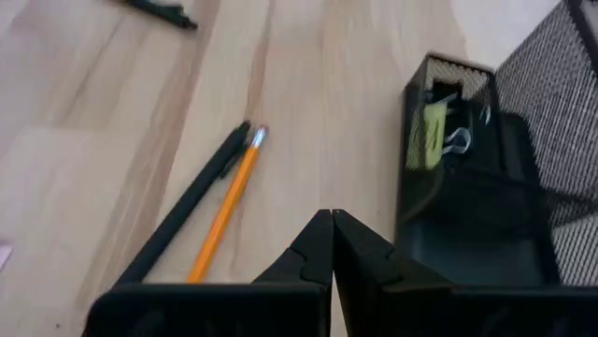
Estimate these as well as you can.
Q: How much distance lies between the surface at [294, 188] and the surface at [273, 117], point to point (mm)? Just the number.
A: 57
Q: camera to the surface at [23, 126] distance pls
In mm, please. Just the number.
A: 181
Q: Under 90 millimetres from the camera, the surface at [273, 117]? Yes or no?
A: no
